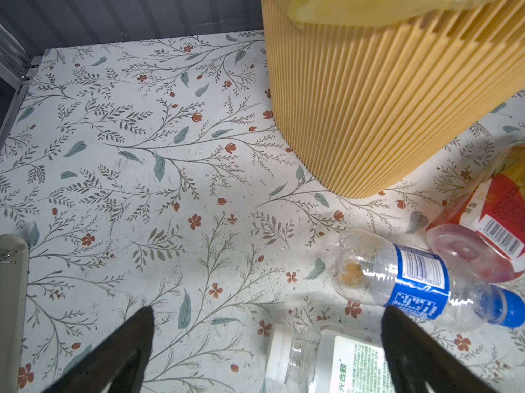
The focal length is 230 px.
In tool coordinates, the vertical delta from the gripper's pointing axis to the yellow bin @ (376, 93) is 73 mm up.
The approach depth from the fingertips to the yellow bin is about 88 mm.
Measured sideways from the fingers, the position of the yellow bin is 69 mm right.
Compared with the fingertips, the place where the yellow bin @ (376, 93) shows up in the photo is higher.
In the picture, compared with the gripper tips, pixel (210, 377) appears lower.
